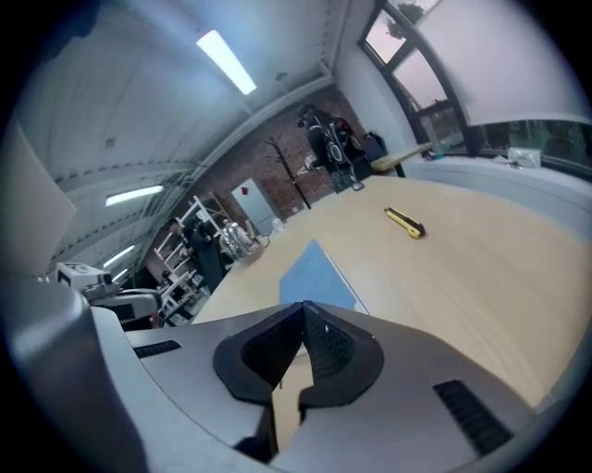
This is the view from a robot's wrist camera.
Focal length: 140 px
Depth of pixel (x=210, y=139) from the viewer?

roughly 2.5 m

Quick one: pixel (x=222, y=213) nearer the lens than pixel (x=303, y=131)? True or false?

false

How far is pixel (x=230, y=162) from where the picture was taken?

roughly 3.0 m

Pixel (x=289, y=296) and pixel (x=369, y=129): which one is nearer to the camera?

pixel (x=289, y=296)

What's the camera depth reading for pixel (x=273, y=189)?

roughly 3.2 m

What is the Euclidean distance between pixel (x=273, y=189) and pixel (x=210, y=139)?

roughly 1.9 m

What's the distance between pixel (x=303, y=131) and pixel (x=222, y=213)?

roughly 2.8 m

